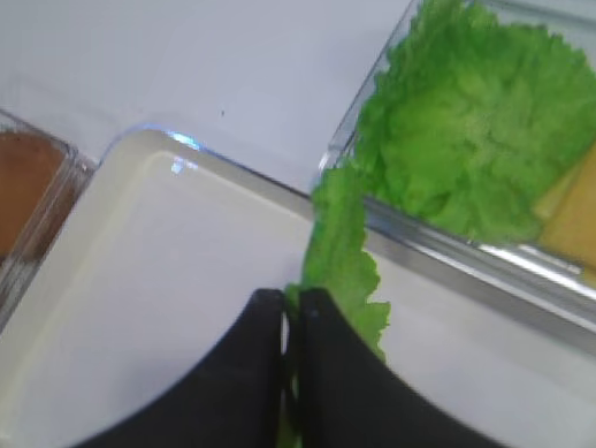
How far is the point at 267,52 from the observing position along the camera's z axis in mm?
392

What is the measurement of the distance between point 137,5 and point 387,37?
21.3cm

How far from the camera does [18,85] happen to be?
473 millimetres

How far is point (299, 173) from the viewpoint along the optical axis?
1.171ft

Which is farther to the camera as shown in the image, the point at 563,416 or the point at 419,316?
the point at 419,316

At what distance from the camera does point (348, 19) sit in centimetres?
37.6

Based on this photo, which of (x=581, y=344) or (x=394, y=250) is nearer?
(x=581, y=344)

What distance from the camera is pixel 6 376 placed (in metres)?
0.383

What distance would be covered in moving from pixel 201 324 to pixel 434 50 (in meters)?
0.209

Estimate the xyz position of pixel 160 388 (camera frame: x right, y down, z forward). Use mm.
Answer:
(-85, 101, 349)

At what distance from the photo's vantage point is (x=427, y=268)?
0.991ft

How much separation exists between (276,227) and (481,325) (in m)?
0.133

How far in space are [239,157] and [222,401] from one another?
31.2 cm

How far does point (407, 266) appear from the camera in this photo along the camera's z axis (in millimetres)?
314

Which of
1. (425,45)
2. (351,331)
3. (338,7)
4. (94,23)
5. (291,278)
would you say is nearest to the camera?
(351,331)

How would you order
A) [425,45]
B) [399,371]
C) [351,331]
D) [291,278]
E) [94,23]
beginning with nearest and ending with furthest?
[351,331], [425,45], [399,371], [291,278], [94,23]

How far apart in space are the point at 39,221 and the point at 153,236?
0.076 metres

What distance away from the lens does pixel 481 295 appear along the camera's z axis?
0.291m

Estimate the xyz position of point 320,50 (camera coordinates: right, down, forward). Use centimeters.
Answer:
(1.5, -11.7, 37.7)

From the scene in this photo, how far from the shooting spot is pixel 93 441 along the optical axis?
6.2 cm

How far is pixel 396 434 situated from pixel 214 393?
0.025 m

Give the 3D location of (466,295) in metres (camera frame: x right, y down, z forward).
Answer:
(0.089, 0.038, 0.299)
